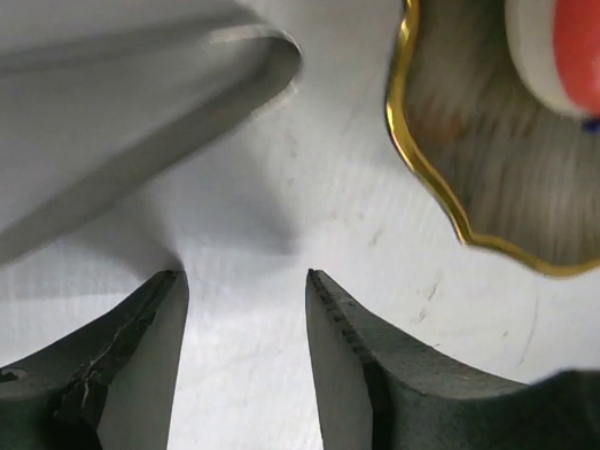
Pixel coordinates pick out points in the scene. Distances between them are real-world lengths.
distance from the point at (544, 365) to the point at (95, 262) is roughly 233 millimeters
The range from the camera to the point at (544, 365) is 267 millimeters.
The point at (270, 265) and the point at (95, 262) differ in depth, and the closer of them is the point at (95, 262).
